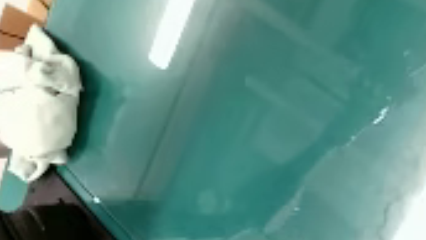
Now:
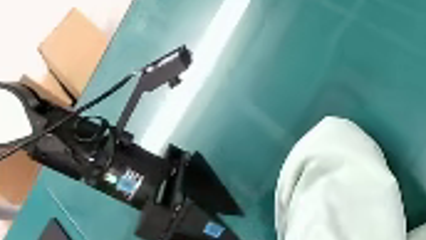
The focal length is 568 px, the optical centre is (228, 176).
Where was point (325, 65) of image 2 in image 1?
out of view
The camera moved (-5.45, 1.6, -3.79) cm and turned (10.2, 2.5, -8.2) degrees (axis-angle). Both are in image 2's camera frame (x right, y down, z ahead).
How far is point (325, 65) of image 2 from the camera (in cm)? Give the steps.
Same point in image 1: out of view, so can't triangulate
Depth by eye ≈ 63.3 cm
